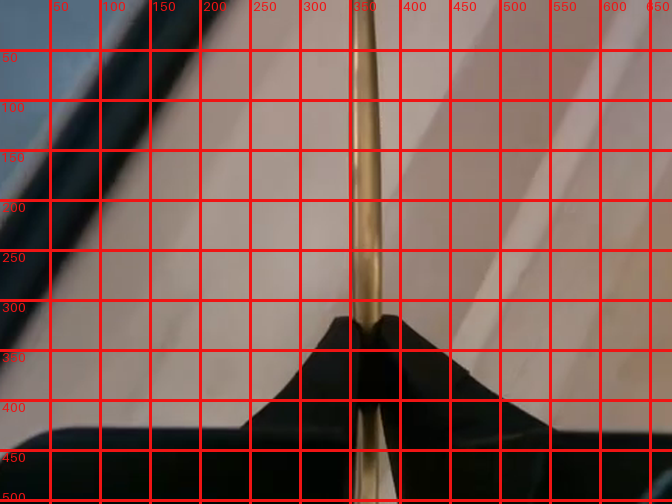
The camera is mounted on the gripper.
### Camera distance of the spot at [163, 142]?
176 mm

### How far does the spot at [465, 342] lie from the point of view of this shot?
173 mm

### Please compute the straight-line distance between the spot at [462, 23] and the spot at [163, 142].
132 mm

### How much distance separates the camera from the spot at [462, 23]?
190 mm

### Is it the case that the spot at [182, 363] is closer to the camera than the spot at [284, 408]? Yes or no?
no

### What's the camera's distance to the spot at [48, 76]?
174 mm

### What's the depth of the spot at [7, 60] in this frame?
176 mm

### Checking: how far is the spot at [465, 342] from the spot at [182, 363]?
107 mm

